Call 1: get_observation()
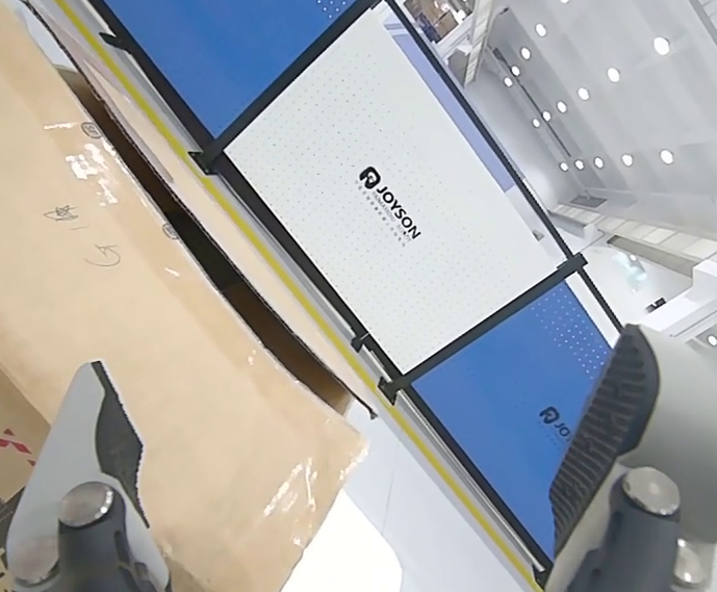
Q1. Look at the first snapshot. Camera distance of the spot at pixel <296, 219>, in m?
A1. 2.52 m

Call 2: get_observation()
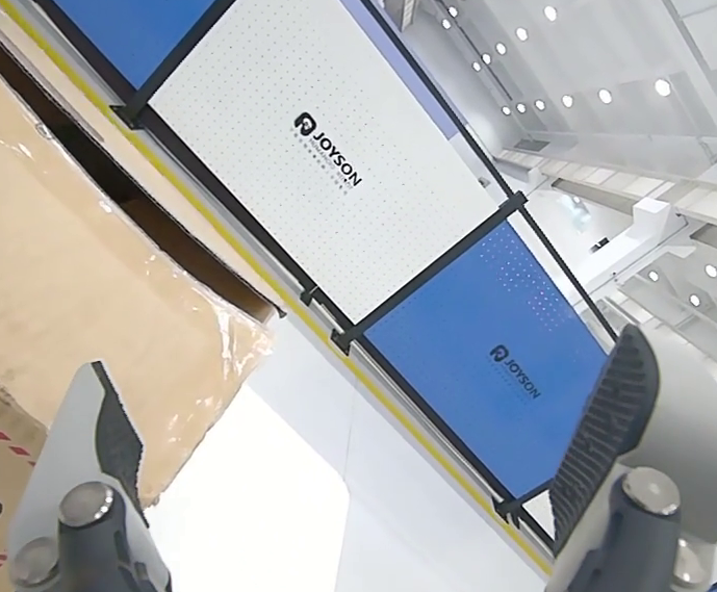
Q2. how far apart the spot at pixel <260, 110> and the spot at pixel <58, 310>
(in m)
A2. 2.30 m

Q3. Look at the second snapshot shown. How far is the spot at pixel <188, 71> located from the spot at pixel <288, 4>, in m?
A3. 0.53 m

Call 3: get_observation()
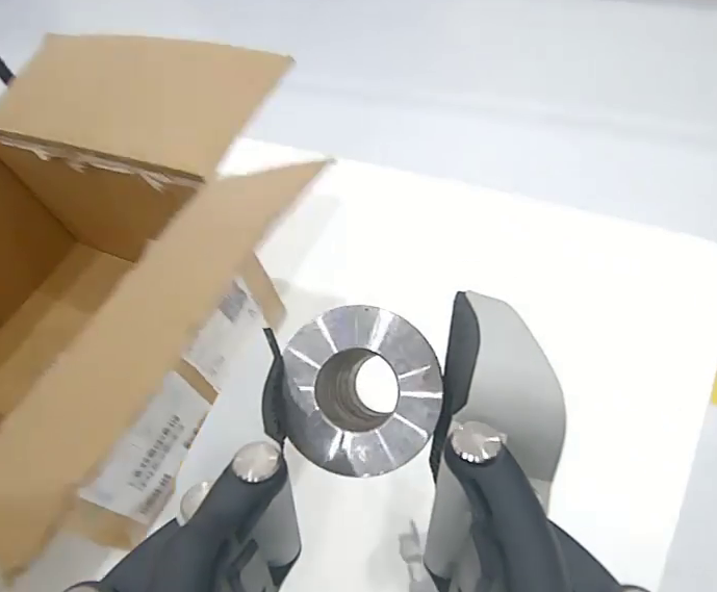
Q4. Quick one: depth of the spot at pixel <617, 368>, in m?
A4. 0.38 m

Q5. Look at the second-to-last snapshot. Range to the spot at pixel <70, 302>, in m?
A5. 0.22 m

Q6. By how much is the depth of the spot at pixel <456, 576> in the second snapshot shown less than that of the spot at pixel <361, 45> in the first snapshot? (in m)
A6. 0.37 m

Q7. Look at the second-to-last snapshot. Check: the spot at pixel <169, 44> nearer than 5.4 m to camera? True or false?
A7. true

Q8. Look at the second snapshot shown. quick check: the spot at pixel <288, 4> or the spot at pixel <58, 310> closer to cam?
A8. the spot at pixel <58, 310>

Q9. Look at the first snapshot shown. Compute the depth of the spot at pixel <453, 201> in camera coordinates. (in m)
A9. 2.36 m

